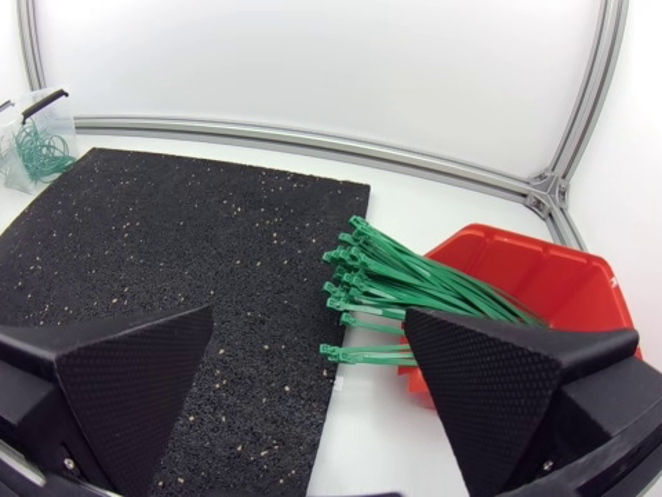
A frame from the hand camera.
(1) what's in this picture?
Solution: A gripper's two black fingers are over a white work surface with a speckled black mat, a red bin holding green zip ties, and a clear bag at the left edge.
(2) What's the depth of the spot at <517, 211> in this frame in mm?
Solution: 515 millimeters
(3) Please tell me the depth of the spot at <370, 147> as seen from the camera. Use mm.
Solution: 534 millimeters
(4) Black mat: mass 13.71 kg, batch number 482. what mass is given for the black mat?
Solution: The mass given for the black mat is 13.71 kg.
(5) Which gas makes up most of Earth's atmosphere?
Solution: Nitrogen makes up most of Earth's atmosphere.
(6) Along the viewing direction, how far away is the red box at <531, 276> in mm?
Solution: 286 millimeters
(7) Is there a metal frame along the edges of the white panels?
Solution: Yes, a silver metal frame runs along the edges of the panels.
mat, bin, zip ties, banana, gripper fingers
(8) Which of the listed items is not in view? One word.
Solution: Banana
